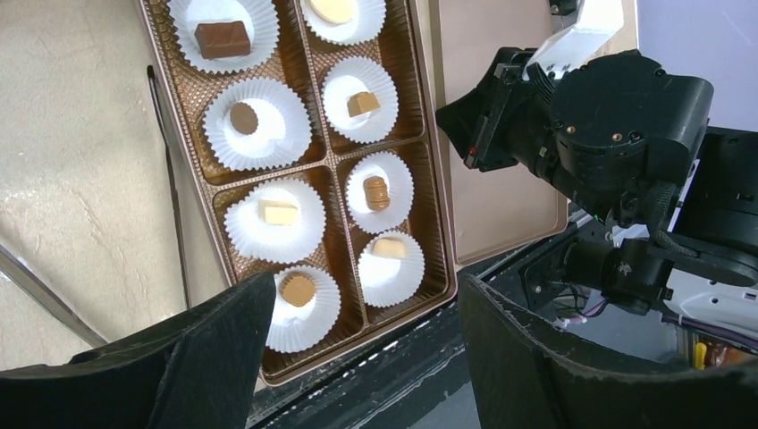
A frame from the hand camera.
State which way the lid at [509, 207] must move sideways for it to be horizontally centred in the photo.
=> Left.
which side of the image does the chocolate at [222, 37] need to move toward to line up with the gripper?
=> Right.
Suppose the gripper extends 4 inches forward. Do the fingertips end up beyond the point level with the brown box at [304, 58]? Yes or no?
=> No.
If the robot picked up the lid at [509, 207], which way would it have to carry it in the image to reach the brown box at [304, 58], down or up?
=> Up.
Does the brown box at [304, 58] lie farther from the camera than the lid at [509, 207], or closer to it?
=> Closer.
